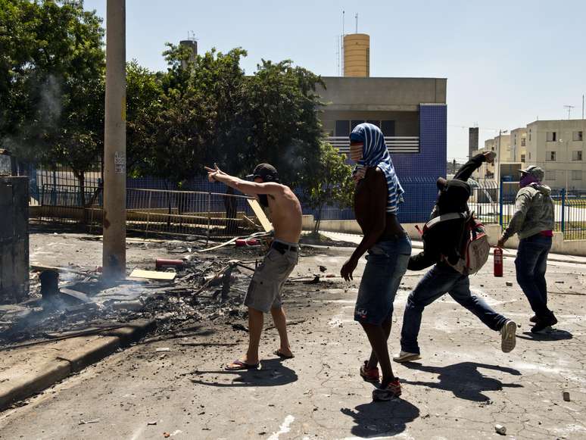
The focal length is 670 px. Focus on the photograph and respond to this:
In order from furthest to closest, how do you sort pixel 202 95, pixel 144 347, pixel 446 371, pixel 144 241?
pixel 202 95
pixel 144 241
pixel 144 347
pixel 446 371

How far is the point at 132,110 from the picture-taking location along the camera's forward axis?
22.6 meters

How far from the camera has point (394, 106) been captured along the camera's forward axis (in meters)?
31.0

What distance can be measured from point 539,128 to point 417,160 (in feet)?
172

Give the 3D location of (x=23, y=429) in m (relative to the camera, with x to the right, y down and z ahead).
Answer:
(-1.74, 1.35, 4.29)

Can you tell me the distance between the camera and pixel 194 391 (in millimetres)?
4887

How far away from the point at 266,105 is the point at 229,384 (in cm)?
1485

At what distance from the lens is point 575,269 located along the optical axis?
14773mm

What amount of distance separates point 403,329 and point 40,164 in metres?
18.7

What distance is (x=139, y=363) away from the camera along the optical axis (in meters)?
5.78

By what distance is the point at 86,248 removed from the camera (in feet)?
45.6

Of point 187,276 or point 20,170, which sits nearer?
point 187,276

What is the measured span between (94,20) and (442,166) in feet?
55.0

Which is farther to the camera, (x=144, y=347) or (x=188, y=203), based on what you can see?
(x=188, y=203)

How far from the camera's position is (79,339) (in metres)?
6.25

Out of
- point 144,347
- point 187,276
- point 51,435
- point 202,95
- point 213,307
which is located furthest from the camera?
point 202,95

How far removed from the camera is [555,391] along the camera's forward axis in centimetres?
493

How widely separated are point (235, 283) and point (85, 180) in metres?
13.5

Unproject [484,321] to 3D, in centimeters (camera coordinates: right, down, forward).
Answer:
(166, 88, 579)

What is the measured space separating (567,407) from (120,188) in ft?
22.3

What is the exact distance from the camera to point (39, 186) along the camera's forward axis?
21562mm

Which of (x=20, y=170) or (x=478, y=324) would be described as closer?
(x=478, y=324)

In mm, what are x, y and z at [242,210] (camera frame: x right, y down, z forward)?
(-1281, -231, 16953)
